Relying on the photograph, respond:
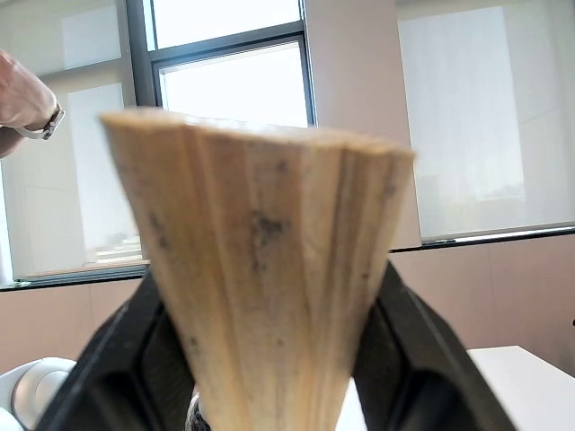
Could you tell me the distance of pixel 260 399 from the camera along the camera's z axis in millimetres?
71

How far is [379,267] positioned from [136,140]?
0.186 ft

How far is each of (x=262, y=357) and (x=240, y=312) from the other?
0.01m

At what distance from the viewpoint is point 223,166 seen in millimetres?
50

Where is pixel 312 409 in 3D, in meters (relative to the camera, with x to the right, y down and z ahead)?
(0.009, 0.048, 0.074)

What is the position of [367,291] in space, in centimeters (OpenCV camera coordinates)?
(2.0, 1.4, 6.3)

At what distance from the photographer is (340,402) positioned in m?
0.08

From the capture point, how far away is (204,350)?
6.5 centimetres

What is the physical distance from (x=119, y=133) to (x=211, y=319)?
42 mm

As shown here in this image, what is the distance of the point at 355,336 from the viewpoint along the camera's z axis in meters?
0.07

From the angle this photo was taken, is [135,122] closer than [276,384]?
Yes

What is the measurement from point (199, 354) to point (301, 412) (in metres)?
0.03

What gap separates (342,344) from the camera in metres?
0.07

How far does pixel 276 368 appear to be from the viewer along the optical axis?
66 millimetres

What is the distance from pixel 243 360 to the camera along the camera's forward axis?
0.07 metres

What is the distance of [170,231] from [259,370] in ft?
0.13

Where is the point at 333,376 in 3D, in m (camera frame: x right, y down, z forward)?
(0.014, 0.038, 0.071)

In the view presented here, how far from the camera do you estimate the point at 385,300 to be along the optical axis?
0.06m

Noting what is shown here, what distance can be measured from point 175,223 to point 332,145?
35 millimetres
